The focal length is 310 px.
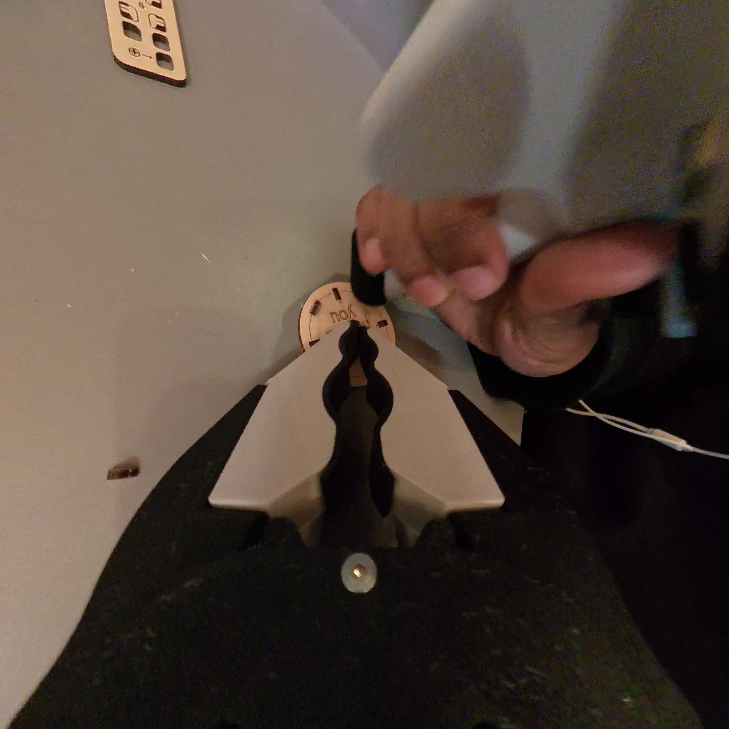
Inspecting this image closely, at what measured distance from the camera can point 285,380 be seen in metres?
0.098

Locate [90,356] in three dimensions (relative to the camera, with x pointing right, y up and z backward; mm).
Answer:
(-89, 3, -100)

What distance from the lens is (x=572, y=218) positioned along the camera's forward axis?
6.2 centimetres

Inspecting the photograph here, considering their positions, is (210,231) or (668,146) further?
(210,231)

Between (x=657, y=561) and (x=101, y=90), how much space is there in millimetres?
314

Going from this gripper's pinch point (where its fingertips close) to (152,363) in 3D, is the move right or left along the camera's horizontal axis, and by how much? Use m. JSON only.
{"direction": "left", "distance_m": 0.075}

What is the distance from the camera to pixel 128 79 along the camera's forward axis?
123 millimetres

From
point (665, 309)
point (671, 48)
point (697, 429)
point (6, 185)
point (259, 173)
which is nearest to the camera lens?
point (671, 48)

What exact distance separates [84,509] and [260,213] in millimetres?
129

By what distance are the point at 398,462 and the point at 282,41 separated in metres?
0.229

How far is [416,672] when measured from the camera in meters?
0.040

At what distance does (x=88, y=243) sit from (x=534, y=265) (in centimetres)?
14.2

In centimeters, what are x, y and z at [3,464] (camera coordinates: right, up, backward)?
(-10.1, -2.8, -8.5)

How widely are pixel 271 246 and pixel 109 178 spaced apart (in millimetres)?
60

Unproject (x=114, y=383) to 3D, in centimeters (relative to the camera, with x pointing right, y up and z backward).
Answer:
(-8.3, -0.6, -10.1)

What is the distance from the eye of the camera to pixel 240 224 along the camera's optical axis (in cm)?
13.5

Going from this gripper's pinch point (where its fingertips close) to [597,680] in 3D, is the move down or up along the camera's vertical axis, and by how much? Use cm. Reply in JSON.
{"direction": "down", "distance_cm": 5.6}

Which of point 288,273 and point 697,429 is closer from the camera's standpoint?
point 288,273

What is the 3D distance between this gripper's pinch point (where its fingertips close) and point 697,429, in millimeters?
193

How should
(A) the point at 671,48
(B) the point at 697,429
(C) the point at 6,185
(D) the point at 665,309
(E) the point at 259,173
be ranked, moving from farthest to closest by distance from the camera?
(B) the point at 697,429, (E) the point at 259,173, (C) the point at 6,185, (D) the point at 665,309, (A) the point at 671,48

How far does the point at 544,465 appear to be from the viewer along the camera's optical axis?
198 millimetres

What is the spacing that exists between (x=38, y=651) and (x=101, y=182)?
0.146m

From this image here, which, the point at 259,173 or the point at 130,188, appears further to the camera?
the point at 259,173

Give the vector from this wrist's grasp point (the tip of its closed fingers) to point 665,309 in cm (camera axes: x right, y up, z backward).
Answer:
(7.4, -0.1, 7.7)

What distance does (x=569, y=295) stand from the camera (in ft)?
0.232

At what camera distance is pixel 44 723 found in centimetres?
3.9

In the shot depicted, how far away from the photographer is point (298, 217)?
15.2 cm
